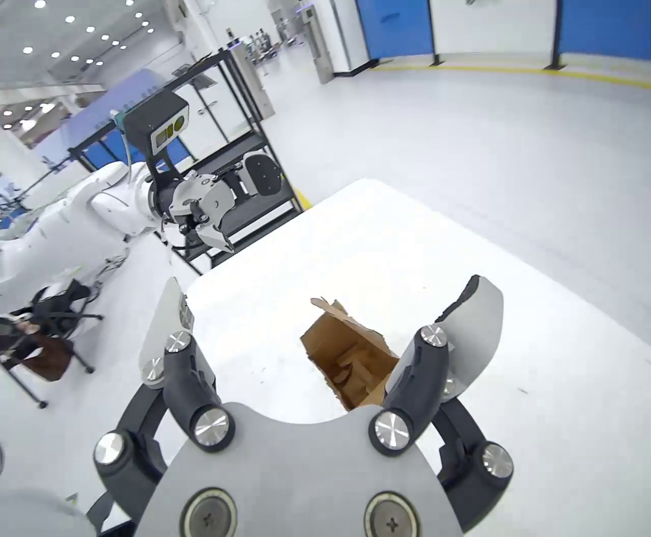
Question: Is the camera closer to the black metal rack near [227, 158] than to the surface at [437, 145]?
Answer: Yes

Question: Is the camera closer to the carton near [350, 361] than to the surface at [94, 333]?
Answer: Yes

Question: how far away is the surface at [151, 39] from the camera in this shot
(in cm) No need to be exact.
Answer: 385cm

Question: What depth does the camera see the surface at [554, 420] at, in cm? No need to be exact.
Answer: 24cm

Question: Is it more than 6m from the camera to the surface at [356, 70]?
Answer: No

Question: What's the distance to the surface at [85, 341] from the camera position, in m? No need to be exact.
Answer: 2.17m

